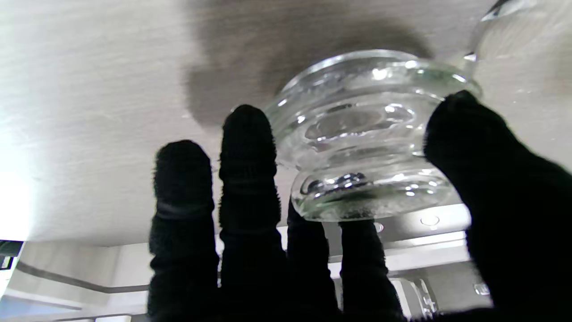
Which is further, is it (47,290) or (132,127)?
(47,290)

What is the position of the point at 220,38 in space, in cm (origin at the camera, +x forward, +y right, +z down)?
(7.5, -2.2, -3.7)

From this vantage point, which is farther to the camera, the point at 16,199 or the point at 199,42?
the point at 16,199

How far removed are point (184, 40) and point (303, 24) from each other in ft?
0.121

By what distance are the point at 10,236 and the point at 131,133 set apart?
1.197 ft

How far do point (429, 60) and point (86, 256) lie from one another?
58.6cm

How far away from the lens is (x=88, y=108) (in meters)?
0.099

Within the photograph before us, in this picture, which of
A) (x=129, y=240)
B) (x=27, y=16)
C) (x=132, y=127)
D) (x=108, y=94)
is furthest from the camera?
(x=129, y=240)

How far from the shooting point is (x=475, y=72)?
0.336 feet

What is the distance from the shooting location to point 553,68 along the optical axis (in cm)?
10.4

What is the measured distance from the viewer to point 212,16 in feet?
0.226

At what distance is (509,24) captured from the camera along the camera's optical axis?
0.081 meters

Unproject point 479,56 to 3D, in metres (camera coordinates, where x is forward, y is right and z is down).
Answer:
(0.094, 0.073, -0.040)

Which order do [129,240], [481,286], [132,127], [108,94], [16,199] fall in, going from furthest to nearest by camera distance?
[129,240]
[481,286]
[16,199]
[132,127]
[108,94]

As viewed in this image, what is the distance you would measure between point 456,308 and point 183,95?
472 mm

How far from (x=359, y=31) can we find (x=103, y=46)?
80mm

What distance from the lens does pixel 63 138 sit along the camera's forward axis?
11.7 centimetres

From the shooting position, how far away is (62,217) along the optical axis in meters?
0.249

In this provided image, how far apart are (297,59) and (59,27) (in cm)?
6.9

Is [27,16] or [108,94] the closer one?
[27,16]

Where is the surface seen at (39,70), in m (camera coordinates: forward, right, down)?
(0.079, -0.084, -0.029)

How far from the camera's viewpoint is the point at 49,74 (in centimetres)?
8.1

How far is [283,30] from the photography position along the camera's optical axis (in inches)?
2.96
